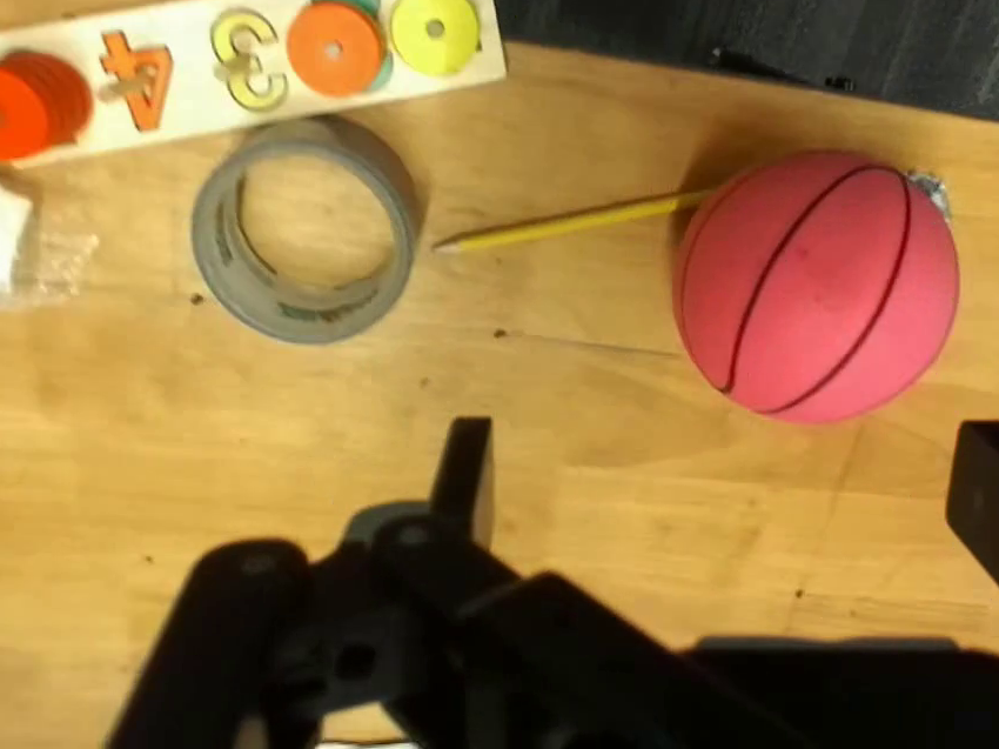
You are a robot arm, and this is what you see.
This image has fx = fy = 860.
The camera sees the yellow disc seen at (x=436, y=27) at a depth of 35.2 cm.
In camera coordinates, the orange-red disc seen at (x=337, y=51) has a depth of 34.0 cm.
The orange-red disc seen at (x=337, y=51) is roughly 3.8 cm across.
